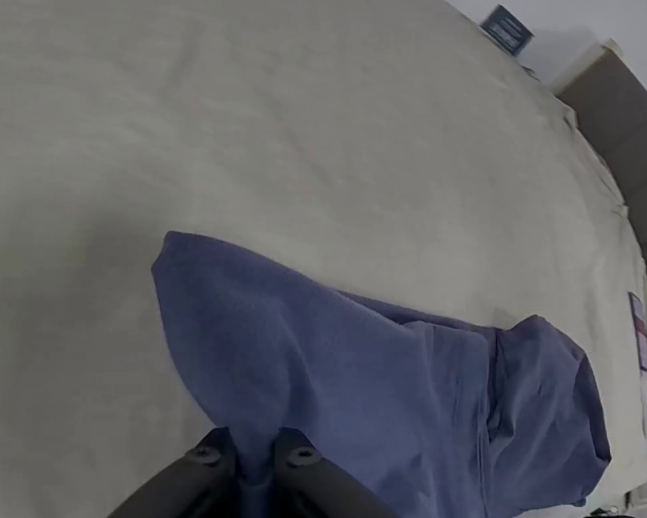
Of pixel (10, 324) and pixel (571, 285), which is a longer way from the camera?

pixel (571, 285)

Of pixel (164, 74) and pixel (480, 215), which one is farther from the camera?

pixel (480, 215)

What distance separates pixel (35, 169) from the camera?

about 0.156 m

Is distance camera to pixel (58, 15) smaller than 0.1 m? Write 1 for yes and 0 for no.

0

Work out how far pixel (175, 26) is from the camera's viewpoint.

about 0.257 m

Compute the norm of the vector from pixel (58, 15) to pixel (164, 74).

about 0.110 m

